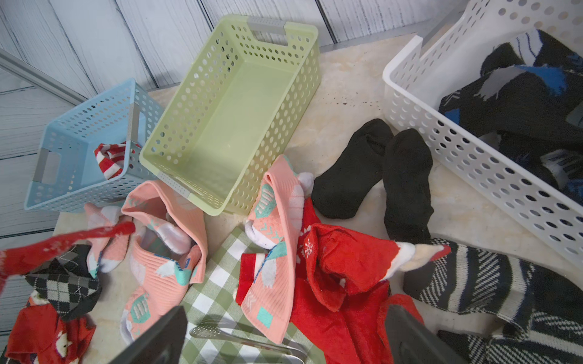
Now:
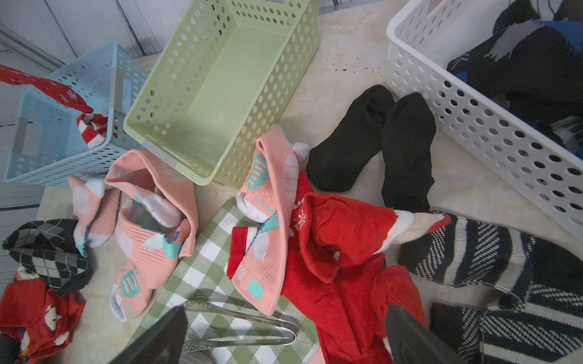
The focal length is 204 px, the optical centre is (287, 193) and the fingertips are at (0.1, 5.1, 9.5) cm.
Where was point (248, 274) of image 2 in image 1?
[257, 302]
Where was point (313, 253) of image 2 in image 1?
[320, 281]
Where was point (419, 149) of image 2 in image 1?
[418, 181]
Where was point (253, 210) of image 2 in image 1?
[261, 238]
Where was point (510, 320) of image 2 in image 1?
[515, 348]
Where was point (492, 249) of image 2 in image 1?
[493, 277]
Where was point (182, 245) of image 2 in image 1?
[192, 271]
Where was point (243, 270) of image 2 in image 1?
[252, 297]
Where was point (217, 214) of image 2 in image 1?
[226, 241]
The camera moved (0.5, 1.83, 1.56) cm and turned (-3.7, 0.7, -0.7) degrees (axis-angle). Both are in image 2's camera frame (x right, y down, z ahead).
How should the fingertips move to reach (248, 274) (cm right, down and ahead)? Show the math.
Match in image 1: (257, 302)
Lens distortion: small, but non-square pixels can throw off triangulation
Depth by eye ≈ 25.0 cm
Right of the camera ≈ -4.7 cm
Down from the camera ≈ 9.3 cm
Offset = (right, down, depth) - fingertips = (-4.7, 9.3, 25.0) - (0.1, 5.1, 9.5) = (-4.8, 4.2, 15.5) cm
Is that point where the fingertips would close? no
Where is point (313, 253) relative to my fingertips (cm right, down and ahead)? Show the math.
Match in image 1: (320, 281)
Lens distortion: small, but non-square pixels can throw off triangulation
Depth by eye ≈ 21.7 cm
Right of the camera ≈ 2.8 cm
Down from the camera ≈ 5.9 cm
Offset = (right, down, depth) - fingertips = (2.8, 5.9, 21.7) - (0.1, 5.1, 9.5) = (2.7, 0.8, 12.2) cm
Is that point where the fingertips would close? no
